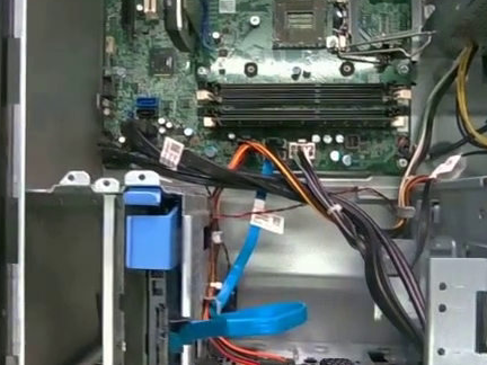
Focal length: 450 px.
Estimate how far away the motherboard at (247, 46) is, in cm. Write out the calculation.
Actual size: about 24.5 cm
Endpoints: (104, 42), (418, 52)
Apparent size = sqrt((418 - 104)^2 + (52 - 42)^2) = 314 px
Distance from the camera = focal length * actual size / apparent size = 450 * 24.5 / 314 = 35.1 cm
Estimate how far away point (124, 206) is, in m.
0.23
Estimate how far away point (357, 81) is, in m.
0.35
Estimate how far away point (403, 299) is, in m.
0.29
